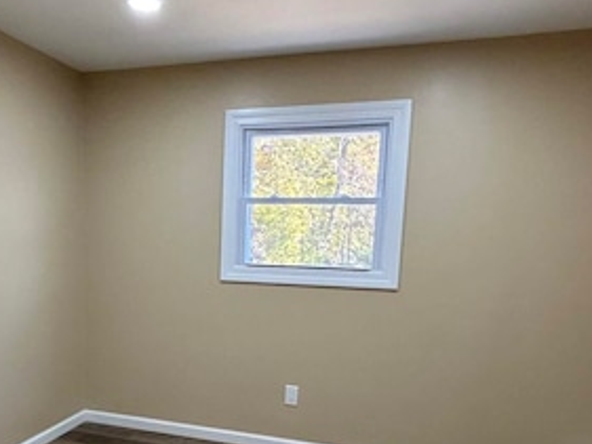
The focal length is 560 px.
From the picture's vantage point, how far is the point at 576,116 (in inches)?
123

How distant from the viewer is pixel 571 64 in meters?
3.13

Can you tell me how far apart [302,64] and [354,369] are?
1779 millimetres

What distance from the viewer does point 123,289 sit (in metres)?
3.59

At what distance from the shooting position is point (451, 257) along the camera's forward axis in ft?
10.5

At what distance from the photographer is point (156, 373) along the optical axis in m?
3.53

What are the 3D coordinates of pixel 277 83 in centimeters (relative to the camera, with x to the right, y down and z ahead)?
(-15, -77, 342)

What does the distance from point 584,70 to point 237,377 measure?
7.99ft

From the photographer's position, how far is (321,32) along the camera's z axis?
3050 mm

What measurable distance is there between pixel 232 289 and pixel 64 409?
55.0 inches

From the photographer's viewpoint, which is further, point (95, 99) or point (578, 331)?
point (95, 99)

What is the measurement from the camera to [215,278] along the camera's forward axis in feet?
11.4

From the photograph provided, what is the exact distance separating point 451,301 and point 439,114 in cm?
100

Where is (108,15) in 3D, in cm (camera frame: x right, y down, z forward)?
(-90, -95, 270)

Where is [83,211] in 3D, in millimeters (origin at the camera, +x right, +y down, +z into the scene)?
(-1443, -60, 3616)

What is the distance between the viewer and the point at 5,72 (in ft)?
9.54

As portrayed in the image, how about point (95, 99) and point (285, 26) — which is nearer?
point (285, 26)

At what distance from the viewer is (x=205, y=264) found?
11.4ft

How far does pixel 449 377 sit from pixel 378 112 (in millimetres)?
1512

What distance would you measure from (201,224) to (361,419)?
5.05 ft
